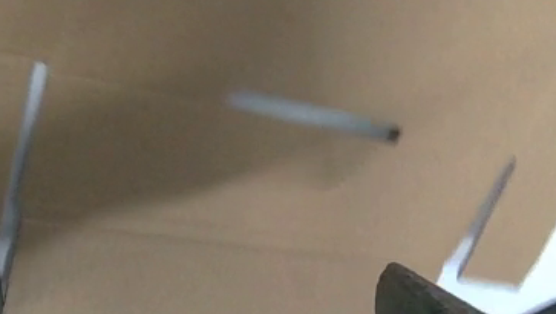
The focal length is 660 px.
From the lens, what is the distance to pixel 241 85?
0.476ft

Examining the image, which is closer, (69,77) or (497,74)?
(69,77)

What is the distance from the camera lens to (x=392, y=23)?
0.509 ft

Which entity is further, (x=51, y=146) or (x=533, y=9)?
(x=533, y=9)

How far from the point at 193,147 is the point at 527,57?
93 mm

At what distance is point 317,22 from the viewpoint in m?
0.146

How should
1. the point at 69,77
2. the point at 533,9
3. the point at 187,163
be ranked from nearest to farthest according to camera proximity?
the point at 69,77, the point at 187,163, the point at 533,9

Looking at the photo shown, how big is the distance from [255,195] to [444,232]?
69 mm

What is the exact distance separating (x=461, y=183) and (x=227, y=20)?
9.2 centimetres

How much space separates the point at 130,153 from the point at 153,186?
11 mm

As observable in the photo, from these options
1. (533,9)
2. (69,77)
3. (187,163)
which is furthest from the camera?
(533,9)

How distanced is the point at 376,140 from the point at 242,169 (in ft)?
0.119

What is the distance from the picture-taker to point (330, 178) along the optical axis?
0.170 meters

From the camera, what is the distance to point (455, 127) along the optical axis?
182 millimetres

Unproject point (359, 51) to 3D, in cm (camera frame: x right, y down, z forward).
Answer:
(1.8, -2.4, 15.5)

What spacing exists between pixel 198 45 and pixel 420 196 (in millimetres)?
84

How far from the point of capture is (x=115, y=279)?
0.156m

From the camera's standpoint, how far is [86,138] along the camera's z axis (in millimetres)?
134

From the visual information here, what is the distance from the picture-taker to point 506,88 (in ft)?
0.602

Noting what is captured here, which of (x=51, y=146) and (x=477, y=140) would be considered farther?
(x=477, y=140)

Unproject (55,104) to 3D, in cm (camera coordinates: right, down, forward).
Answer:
(-4.4, -1.0, 12.7)

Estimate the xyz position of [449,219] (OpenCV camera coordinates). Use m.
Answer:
(0.050, 0.019, 0.200)

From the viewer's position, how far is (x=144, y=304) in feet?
0.541
